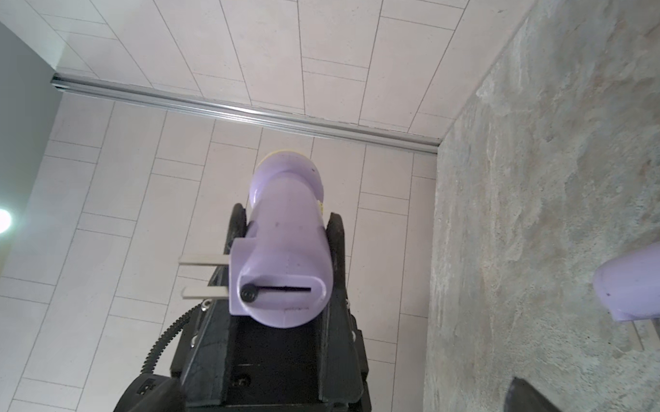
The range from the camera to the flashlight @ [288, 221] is 14.0 cm.
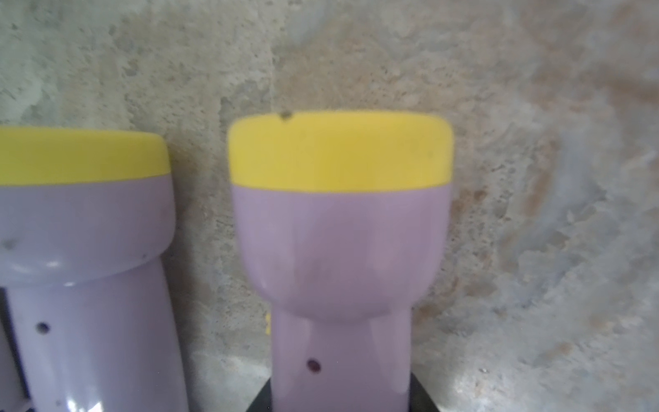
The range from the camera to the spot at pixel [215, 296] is 10.0 cm.
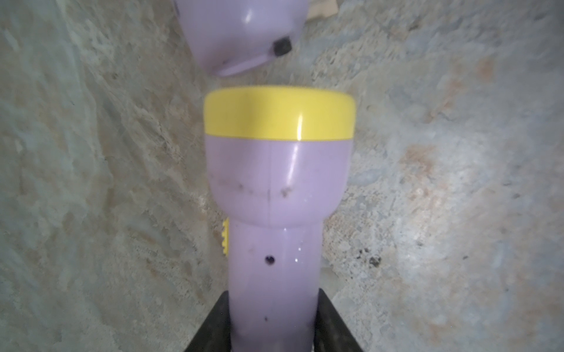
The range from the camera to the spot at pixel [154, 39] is 8.5 cm.
